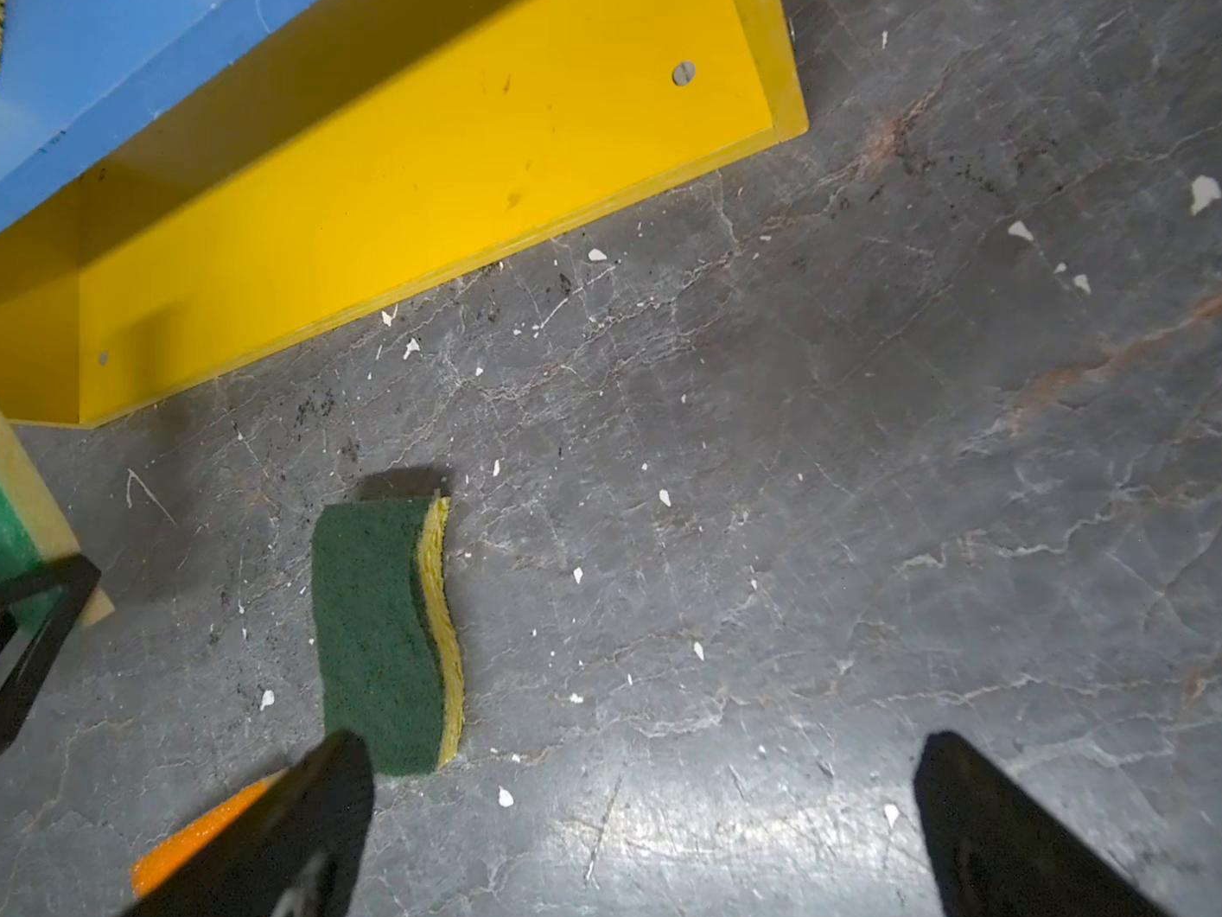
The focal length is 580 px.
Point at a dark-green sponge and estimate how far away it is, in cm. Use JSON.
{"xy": [382, 633], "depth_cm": 25.7}
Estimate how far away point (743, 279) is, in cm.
23.2
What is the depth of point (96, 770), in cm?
37.8
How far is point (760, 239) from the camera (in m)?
0.23
